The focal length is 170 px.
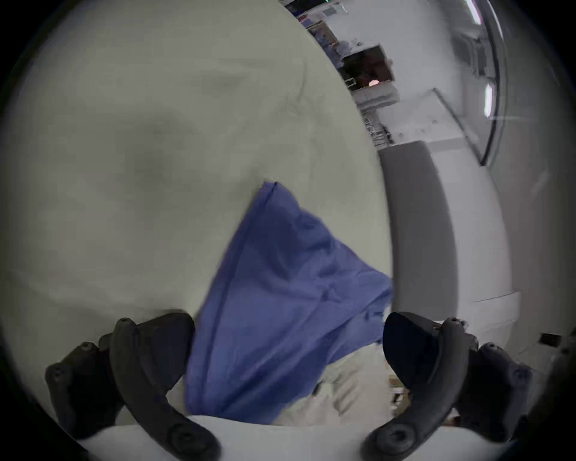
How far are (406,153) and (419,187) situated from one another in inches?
14.61

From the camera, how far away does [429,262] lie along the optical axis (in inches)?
33.38

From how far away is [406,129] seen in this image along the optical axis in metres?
5.56

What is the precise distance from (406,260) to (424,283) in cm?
20.1

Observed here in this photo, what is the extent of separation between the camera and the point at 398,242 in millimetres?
1025

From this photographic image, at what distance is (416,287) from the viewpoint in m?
0.85

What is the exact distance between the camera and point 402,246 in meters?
1.00

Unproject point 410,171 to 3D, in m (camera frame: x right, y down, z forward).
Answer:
(0.997, -0.484, 1.115)

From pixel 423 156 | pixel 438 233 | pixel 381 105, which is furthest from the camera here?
pixel 381 105

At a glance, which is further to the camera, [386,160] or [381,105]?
[381,105]

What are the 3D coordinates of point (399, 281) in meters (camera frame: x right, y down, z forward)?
(0.723, 0.331, 0.935)

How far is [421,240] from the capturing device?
3.037ft

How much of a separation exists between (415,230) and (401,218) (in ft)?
0.47

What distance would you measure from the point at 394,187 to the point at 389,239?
43.7 cm

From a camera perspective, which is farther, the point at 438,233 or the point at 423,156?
the point at 423,156

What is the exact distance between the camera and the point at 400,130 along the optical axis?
569.7cm

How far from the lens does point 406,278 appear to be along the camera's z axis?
91.1 cm
